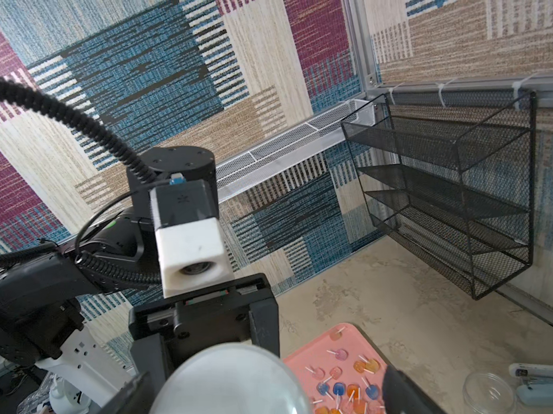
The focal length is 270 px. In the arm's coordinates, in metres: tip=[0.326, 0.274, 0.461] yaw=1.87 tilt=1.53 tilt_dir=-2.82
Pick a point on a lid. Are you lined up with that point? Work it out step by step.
Lid: pixel (489, 394)
Spot straight below the gripper: (272, 390)
Gap right in the picture ≈ 0.175 m
Gap up in the picture ≈ 0.155 m
Picture right, in the arm's axes = (cos(yaw), sin(yaw)) = (cos(1.87), sin(1.87)) = (-0.295, 0.956)
Picture up, in the arm's axes = (-sin(yaw), cos(yaw)) = (-0.956, -0.295)
Move = gap right × picture right + gap up × picture up = 0.175 × (-0.295, 0.956) + 0.155 × (-0.956, -0.295) = (-0.200, 0.122) m
Goal = tip + move = (0.326, 0.274) + (-0.200, 0.122) = (0.126, 0.396) m
Distance to move = √((-0.200)² + 0.122²) = 0.234 m
Lined up (within 0.02 m)? 0.234 ≥ 0.02, so no
